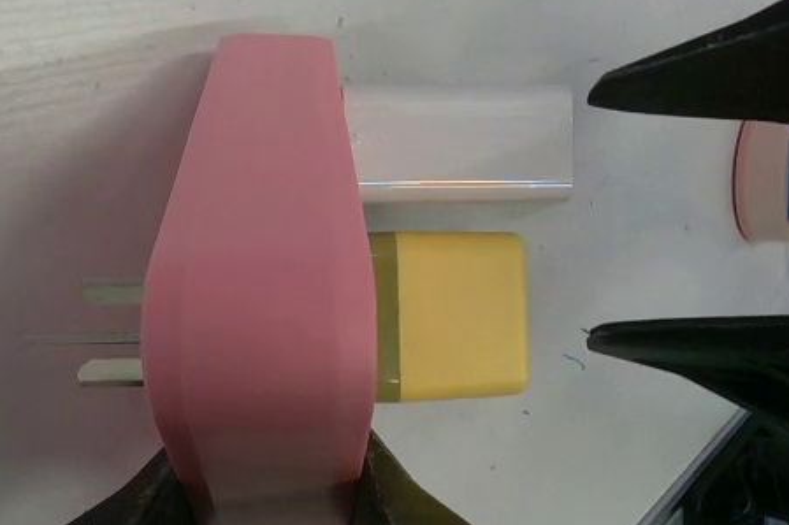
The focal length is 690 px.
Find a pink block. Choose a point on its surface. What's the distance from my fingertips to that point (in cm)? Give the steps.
Where the fingertips would meet: pixel (281, 433), depth ~ 14.8 cm
Pink block: pixel (259, 327), depth ~ 9.1 cm
Ahead = object depth - fingertip depth = 9.1 - 14.8 = -5.7 cm
Right of the fingertips ~ 0.0 cm
Down from the fingertips ~ -2.3 cm
Straight-line distance = sqrt(ahead**2 + right**2 + down**2) = sqrt((-5.7)**2 + 0.0**2 + (-2.3)**2) = 6.1 cm
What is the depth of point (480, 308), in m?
0.161
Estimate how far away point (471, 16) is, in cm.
26.0
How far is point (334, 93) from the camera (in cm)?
13.9
